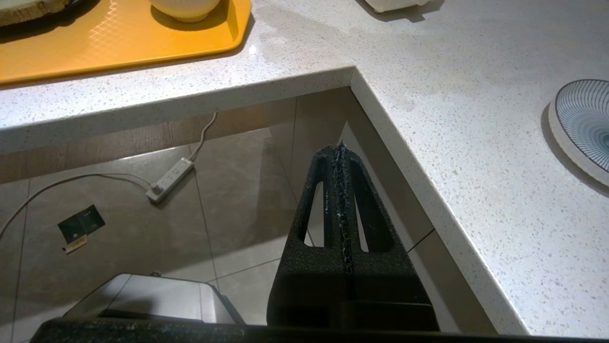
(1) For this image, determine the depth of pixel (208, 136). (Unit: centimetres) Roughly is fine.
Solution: 136 cm.
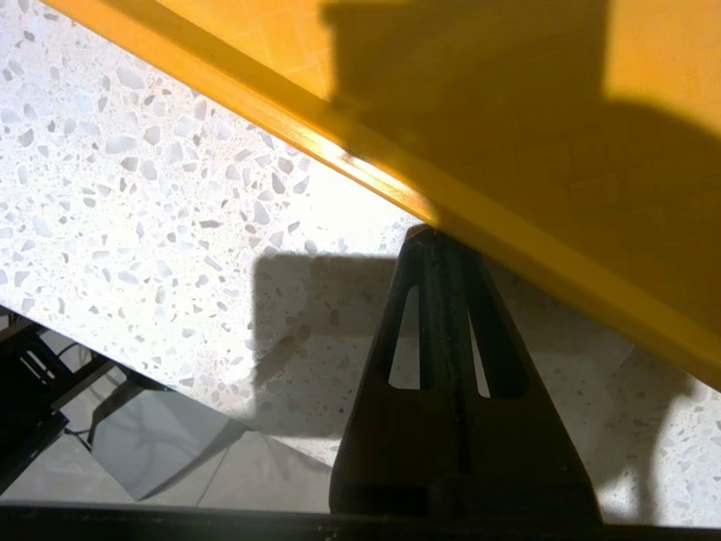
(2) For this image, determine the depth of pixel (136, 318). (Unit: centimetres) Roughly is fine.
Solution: 15 cm.
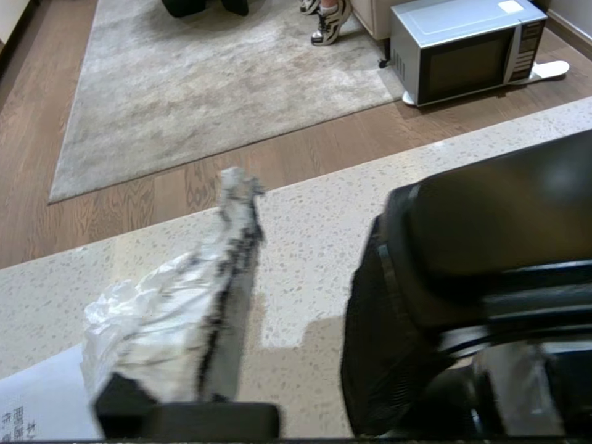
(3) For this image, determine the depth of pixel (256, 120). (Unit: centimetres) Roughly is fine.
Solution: 190 cm.
